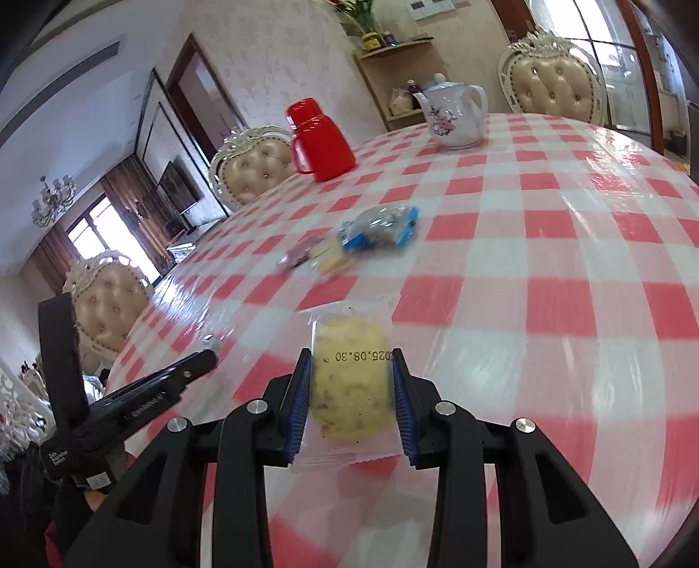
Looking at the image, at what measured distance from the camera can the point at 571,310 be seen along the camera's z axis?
0.472ft

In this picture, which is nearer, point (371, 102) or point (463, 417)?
point (463, 417)

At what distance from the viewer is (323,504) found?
12.3 cm

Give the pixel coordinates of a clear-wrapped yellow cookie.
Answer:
(352, 376)

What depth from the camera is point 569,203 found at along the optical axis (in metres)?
0.221

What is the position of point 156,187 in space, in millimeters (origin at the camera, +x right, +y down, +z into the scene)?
(-3552, -1881, 3696)

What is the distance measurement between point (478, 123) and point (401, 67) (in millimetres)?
1021

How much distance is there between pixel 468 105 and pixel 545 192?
0.287m

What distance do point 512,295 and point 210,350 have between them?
10.12 inches

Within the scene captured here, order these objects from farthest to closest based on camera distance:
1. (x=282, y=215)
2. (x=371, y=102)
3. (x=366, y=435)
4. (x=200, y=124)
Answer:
1. (x=200, y=124)
2. (x=371, y=102)
3. (x=282, y=215)
4. (x=366, y=435)

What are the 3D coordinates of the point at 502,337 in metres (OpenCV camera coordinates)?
(0.103, 0.032, 0.160)

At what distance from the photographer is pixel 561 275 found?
168mm

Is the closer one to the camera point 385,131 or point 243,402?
point 243,402

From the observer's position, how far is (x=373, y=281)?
26.9 centimetres

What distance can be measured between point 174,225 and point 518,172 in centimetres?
538.6

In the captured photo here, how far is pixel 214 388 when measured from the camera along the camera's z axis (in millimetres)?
242

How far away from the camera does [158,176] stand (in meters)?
3.389

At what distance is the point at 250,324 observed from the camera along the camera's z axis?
304 mm
